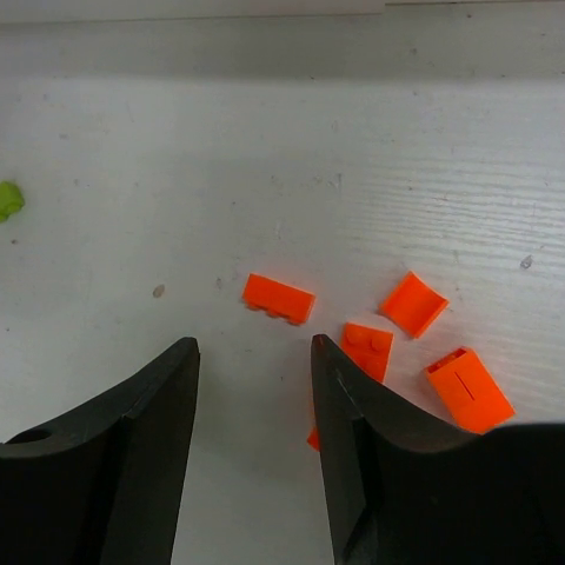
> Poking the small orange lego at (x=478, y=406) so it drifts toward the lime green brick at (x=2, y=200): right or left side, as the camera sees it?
right
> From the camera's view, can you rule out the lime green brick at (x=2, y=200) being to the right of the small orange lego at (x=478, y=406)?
yes
